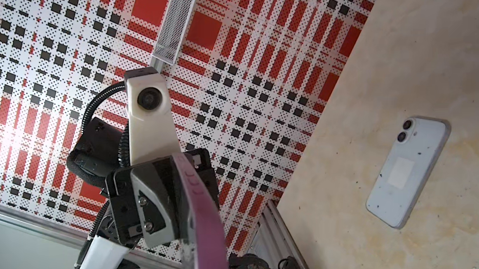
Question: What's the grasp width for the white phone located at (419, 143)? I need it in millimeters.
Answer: 63

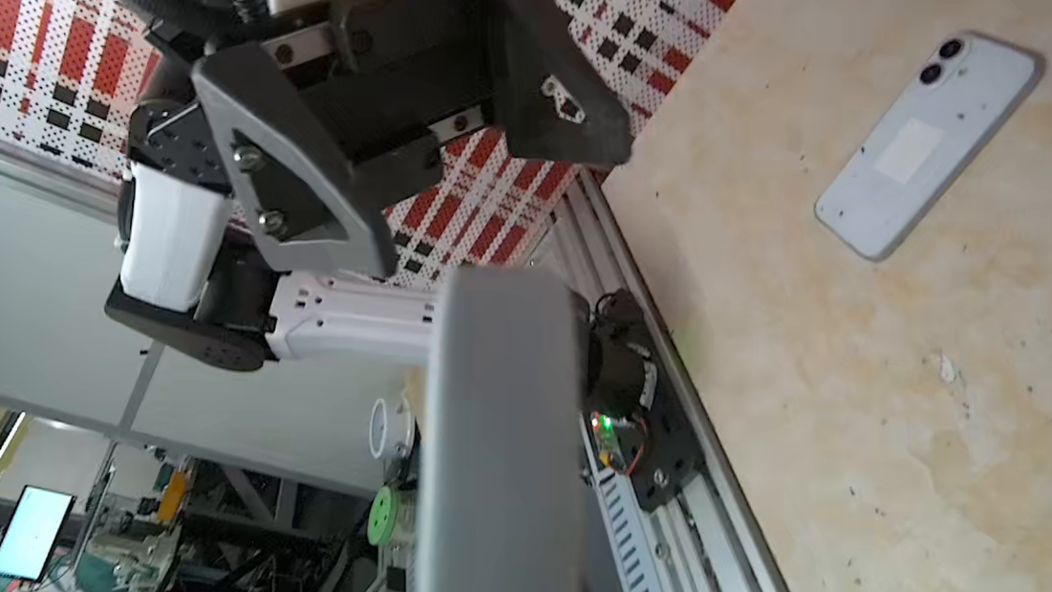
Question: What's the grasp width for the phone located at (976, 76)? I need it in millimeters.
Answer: 64

